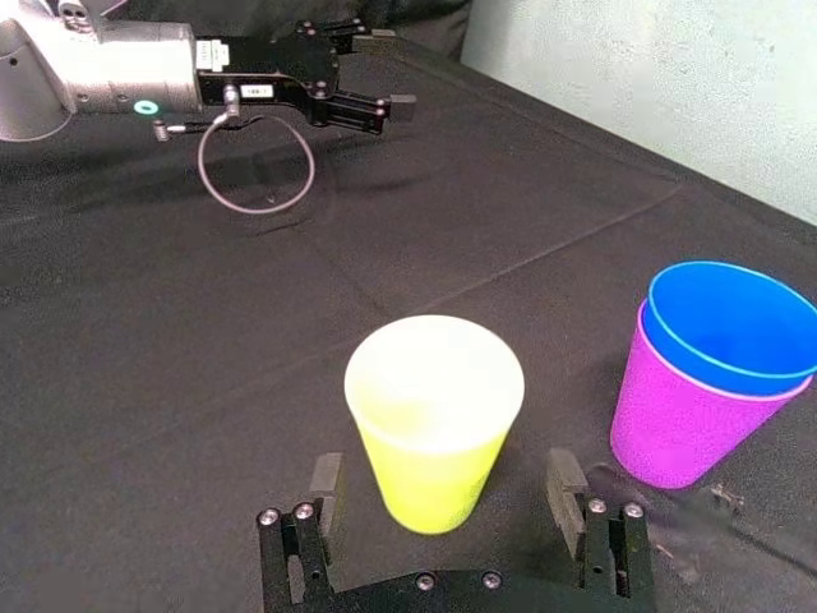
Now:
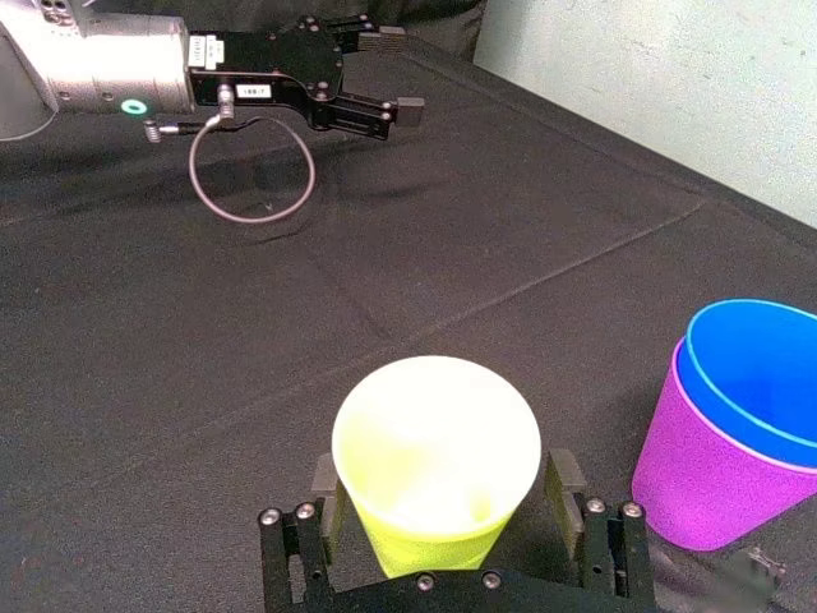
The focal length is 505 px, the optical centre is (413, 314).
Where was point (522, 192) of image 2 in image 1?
[509, 182]
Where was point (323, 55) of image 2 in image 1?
[321, 57]
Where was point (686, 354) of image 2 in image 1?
[649, 311]
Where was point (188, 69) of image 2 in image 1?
[196, 71]
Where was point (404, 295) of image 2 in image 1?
[400, 277]
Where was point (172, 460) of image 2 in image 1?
[194, 425]
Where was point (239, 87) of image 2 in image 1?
[243, 87]
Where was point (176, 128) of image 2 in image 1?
[183, 127]
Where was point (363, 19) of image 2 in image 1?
[356, 23]
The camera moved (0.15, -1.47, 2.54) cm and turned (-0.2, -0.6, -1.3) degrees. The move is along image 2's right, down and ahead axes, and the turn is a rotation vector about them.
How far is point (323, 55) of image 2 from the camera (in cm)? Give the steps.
Match in image 1: (321, 57)
Lens distortion: small
Without the rotation = (321, 57) rotated by (0.2, 0.6, 1.3) degrees = (332, 53)
Parallax in x = 332 - 323 = 9 px, too small to triangulate
Estimated depth ~ 33.3 cm
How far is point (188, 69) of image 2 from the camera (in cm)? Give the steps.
Match in image 1: (196, 71)
Lens distortion: small
Without the rotation = (196, 71) rotated by (0.2, 0.6, 1.3) degrees = (207, 65)
Parallax in x = 207 - 188 = 19 px
Pixels from centre = 207 - 413 = -206 px
Depth = (focal length * move right - pixels from centre * move ahead) / parallax = (505 * 0.15 - (-206) * 2.54) / 19 = (75.75 - (-523.24)) / 19 = 598.99 / 19 = 31.5 cm
